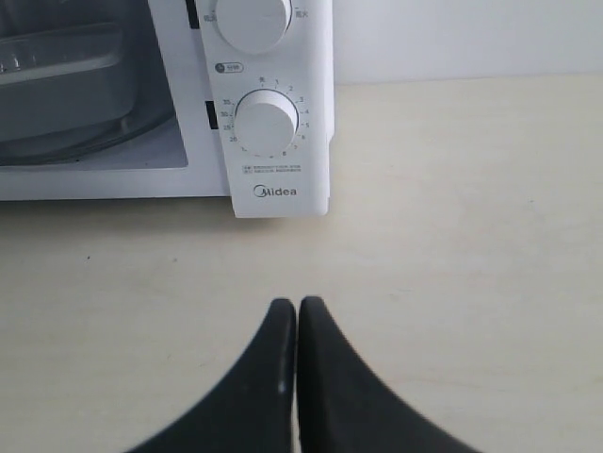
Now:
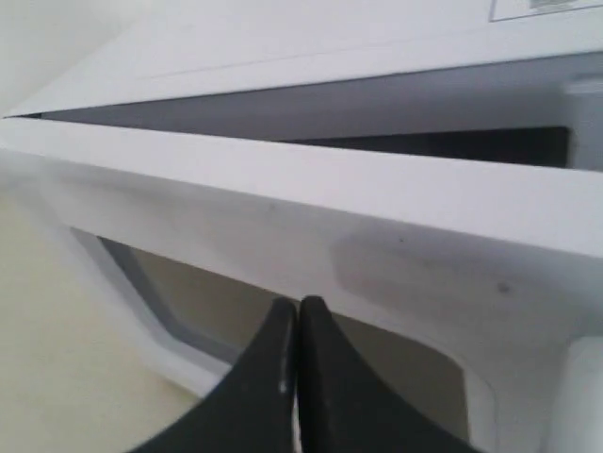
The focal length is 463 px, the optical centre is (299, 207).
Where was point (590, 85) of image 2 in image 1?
out of view
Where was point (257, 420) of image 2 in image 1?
on the gripper
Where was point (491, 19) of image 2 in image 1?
out of view
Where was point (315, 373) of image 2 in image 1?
on the gripper
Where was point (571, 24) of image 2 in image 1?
out of view
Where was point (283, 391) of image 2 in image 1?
on the gripper
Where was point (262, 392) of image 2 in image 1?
on the gripper
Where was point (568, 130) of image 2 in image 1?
out of view
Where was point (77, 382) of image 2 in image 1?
out of view
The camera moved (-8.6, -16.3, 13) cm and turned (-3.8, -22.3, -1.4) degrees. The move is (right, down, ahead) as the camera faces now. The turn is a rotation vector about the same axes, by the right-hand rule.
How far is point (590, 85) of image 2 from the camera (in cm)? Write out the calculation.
Match in image 1: out of view, so can't triangulate
Depth by eye ~ 16.0 cm
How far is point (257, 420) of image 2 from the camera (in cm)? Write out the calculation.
Match in image 1: it moves with the camera, so can't triangulate
Depth by eye ~ 6.6 cm
